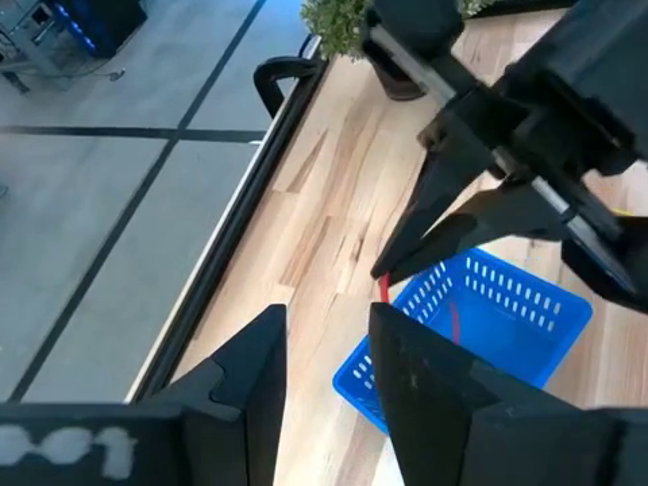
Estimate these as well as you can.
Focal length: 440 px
To line the gripper up with the blue basket at (524,317), it needs to move one hundred seventy-four millimetres to the right.
Ignoring sideways offset, the blue basket at (524,317) is ahead of the fingertips along the gripper's axis by two hundred nine millimetres.
